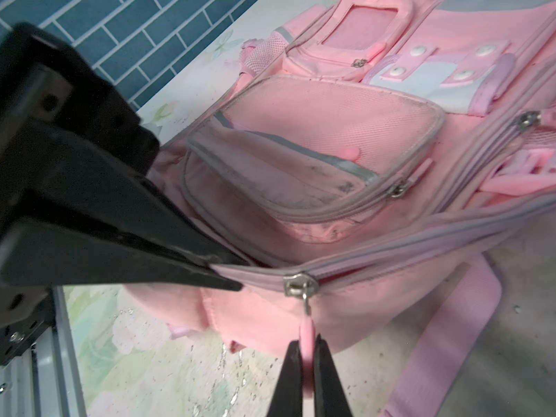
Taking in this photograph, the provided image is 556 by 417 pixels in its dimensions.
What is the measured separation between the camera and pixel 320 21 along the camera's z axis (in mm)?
315

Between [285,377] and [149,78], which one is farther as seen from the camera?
[149,78]

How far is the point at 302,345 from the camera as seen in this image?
0.084 m

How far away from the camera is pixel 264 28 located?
540 millimetres

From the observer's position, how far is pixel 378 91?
199mm

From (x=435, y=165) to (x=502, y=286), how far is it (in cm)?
9.0

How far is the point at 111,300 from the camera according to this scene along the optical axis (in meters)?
0.307

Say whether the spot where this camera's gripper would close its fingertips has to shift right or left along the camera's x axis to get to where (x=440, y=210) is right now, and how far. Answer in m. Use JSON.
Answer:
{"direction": "right", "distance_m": 0.088}

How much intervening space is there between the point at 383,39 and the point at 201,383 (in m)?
0.371

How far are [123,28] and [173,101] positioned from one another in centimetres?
20.2

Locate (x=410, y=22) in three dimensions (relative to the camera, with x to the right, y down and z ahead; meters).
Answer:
(0.148, -0.192, 0.251)

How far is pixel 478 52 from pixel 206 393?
349mm

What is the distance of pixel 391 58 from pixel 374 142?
0.122m

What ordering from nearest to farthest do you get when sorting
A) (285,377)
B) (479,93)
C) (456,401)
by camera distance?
(285,377) < (456,401) < (479,93)

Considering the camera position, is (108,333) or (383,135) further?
(108,333)

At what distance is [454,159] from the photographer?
0.142 metres

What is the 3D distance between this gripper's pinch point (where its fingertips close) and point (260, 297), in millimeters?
29

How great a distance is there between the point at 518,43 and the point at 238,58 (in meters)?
0.473

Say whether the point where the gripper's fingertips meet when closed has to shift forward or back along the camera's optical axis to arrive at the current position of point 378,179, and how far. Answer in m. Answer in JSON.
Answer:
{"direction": "forward", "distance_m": 0.051}

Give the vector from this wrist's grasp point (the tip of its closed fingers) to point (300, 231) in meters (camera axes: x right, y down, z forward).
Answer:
(0.003, -0.042, 0.041)

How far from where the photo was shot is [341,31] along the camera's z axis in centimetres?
30.0

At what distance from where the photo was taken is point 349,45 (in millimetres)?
284

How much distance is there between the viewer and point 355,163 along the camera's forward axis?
161 mm

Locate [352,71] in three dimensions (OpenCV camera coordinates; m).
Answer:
(0.085, -0.142, 0.258)

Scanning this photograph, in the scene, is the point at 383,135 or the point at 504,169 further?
the point at 383,135

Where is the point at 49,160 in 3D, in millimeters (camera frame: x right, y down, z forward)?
(-59, -12, 70)

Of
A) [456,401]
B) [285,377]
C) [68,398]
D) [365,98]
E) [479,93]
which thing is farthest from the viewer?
[68,398]
